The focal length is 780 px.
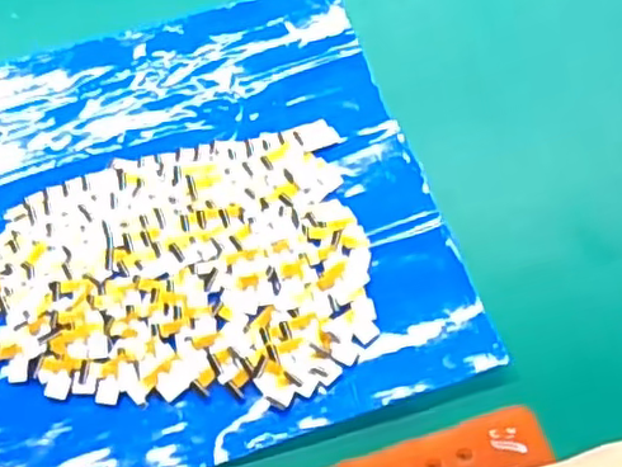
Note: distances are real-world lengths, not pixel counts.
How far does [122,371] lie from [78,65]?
0.569 feet

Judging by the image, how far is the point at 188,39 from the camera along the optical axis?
402 mm

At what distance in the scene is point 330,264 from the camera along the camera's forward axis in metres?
0.328

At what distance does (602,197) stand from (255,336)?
159 millimetres

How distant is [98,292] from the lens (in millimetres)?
330

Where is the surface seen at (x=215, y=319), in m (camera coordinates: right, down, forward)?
(-0.039, 0.034, 0.321)

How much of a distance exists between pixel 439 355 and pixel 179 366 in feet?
0.334

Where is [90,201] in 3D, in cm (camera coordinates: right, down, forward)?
(-10.0, -1.5, 35.4)

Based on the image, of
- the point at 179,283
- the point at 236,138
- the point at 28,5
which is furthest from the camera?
the point at 28,5

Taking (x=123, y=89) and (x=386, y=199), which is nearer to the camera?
(x=386, y=199)

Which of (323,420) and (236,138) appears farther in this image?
(236,138)

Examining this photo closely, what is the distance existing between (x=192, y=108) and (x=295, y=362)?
0.470 ft

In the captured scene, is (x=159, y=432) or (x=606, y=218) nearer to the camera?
(x=159, y=432)

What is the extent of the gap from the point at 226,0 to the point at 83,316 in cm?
18.6

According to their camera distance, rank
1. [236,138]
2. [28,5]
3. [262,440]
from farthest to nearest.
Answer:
[28,5], [236,138], [262,440]

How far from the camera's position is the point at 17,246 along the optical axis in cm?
34.4

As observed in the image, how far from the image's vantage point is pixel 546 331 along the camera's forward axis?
1.006ft

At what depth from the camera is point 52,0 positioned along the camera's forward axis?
1.397 feet

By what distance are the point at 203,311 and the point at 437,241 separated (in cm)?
10.2

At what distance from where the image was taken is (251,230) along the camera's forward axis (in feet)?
1.115

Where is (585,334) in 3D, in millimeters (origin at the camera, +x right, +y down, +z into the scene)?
(105, 38, 306)

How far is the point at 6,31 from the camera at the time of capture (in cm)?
41.7

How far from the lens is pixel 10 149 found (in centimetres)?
37.6
